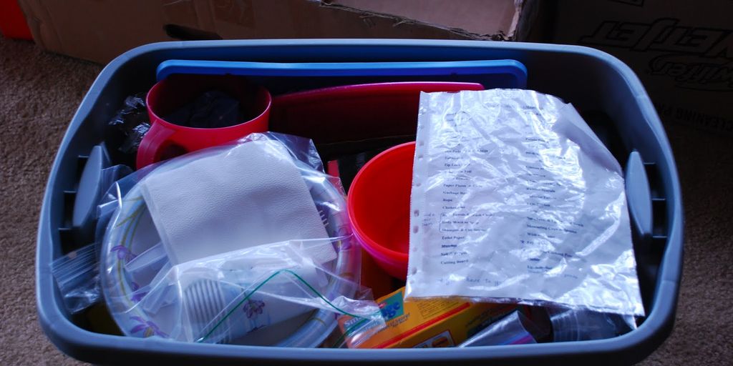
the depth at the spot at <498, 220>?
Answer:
about 932 mm
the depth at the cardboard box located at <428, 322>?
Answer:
about 913 mm
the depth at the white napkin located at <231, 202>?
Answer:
about 960 mm
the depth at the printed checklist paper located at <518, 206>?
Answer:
about 941 mm
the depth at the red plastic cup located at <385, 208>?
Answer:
about 1069 mm
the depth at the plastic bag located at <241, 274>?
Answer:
about 913 mm
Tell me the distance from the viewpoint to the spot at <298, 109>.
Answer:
about 1085 mm
